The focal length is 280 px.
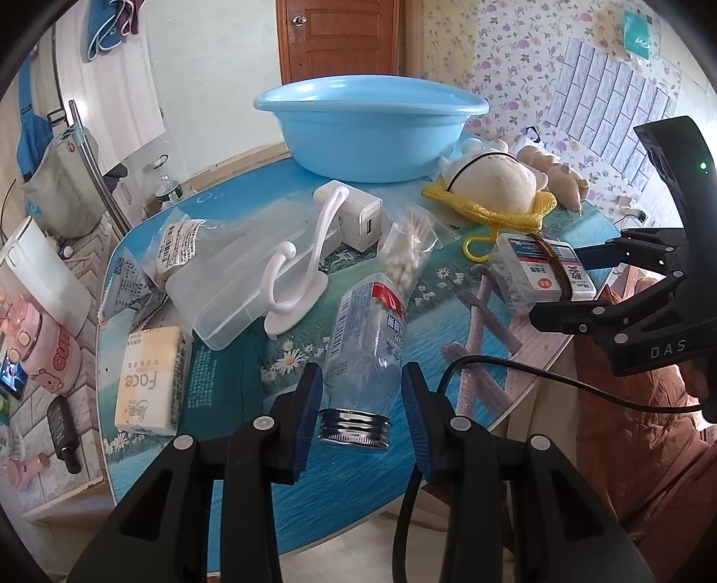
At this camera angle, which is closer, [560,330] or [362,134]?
[560,330]

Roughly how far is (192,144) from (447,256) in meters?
1.590

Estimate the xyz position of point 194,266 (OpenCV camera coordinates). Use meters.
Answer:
(-0.105, -0.021, 0.151)

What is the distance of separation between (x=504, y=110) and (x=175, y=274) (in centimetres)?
179.9

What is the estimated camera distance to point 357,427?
94 millimetres

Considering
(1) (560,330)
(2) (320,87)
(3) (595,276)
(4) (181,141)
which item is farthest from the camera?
(4) (181,141)

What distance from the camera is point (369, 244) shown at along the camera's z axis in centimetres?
20.1

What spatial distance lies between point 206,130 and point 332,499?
5.484 ft

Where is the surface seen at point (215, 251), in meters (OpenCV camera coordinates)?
(-0.093, -0.031, 0.158)

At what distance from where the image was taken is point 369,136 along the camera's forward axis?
7.81 inches

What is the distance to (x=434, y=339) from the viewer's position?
156 millimetres

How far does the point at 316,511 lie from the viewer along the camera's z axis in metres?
0.100

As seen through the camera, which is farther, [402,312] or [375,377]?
[402,312]

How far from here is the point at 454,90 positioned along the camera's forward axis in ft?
0.866

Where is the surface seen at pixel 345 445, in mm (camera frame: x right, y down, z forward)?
(-6, 57, 97)

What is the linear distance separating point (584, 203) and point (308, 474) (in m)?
0.438

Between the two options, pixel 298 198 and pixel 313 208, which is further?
pixel 298 198

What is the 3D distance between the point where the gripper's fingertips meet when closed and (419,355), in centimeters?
3.9

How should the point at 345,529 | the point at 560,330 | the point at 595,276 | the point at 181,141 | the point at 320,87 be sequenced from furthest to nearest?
the point at 181,141 → the point at 320,87 → the point at 595,276 → the point at 560,330 → the point at 345,529

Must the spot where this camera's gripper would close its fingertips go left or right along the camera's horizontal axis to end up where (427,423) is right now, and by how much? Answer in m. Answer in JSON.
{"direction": "right", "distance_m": 0.021}

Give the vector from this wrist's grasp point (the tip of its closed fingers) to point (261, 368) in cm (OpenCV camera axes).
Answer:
(-5.3, 0.2, 0.7)

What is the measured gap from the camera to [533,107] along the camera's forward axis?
1.016 m

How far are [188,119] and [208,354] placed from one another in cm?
155.1

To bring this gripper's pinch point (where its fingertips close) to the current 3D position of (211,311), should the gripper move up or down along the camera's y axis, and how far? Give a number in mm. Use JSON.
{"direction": "up", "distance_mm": 29}

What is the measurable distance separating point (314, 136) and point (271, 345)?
17.9cm

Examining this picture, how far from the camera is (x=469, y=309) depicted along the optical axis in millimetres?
168

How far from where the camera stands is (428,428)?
0.074 m
